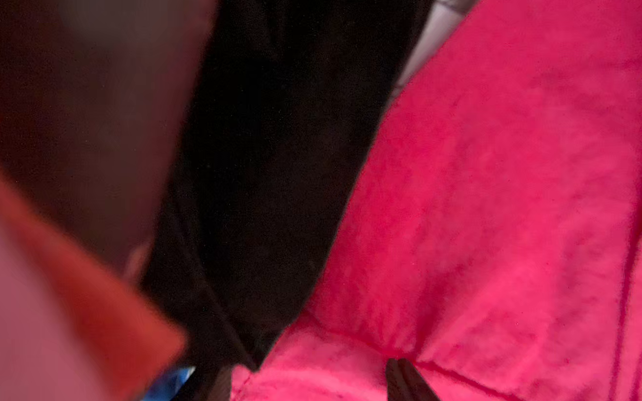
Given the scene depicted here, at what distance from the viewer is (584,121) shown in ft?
0.308

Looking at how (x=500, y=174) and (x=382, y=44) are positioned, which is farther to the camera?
(x=500, y=174)

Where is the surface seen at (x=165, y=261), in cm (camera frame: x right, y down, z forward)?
(-2.9, 1.0, 6.0)

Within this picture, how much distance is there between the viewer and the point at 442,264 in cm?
10.0

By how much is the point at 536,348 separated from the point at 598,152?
5.8 centimetres

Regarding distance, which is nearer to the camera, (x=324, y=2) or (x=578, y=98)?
(x=324, y=2)

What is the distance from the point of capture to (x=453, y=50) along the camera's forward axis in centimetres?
9.0

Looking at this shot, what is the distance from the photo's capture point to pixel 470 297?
102 mm

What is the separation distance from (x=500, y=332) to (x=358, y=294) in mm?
46

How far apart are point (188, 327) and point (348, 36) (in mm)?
62

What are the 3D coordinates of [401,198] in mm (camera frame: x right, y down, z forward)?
(23, -1, 96)

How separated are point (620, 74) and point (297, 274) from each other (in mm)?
101

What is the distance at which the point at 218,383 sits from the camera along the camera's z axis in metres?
0.086

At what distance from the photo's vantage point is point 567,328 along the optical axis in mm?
104

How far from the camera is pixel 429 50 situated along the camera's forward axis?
91 mm

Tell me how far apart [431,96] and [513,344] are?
2.97 inches

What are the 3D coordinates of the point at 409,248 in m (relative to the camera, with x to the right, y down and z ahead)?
(0.026, 0.013, 0.098)

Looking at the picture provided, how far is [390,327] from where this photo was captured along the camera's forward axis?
0.333 feet

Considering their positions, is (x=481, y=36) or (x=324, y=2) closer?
(x=324, y=2)

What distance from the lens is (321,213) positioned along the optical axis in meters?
0.070

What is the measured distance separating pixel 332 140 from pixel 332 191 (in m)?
0.010
